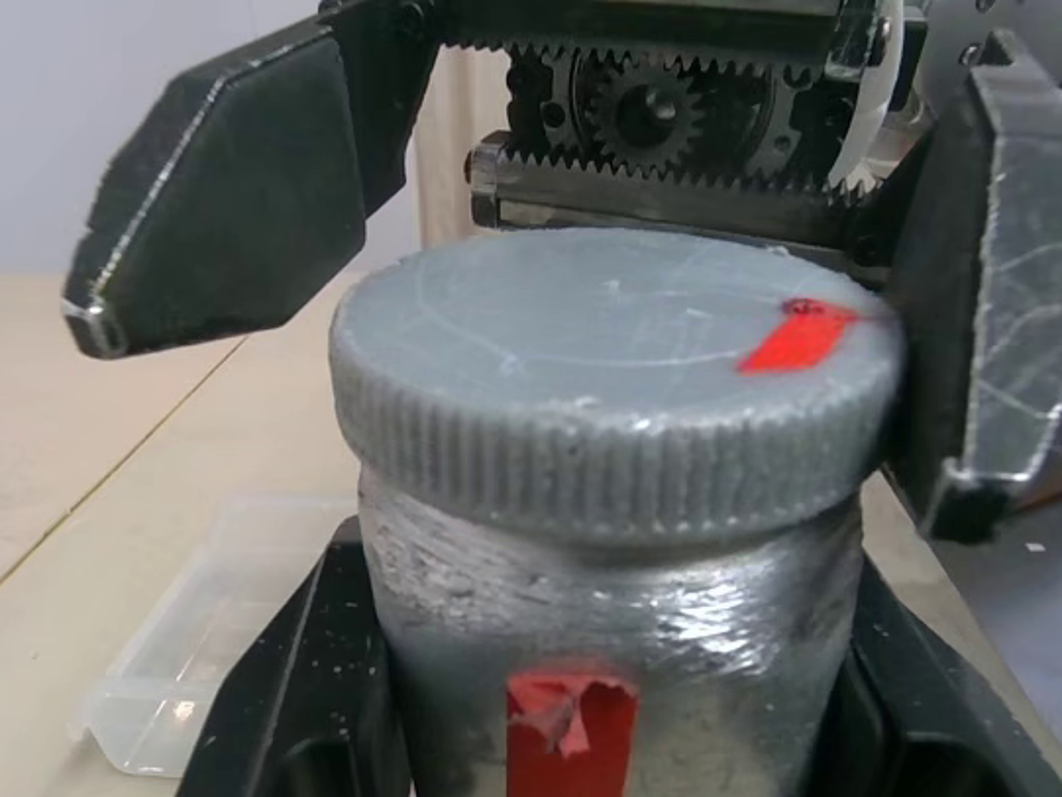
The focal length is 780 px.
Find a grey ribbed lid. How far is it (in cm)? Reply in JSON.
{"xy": [534, 381], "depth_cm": 5.3}
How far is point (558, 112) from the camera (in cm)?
10.9
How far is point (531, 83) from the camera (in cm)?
10.8
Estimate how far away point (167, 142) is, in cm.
6.6
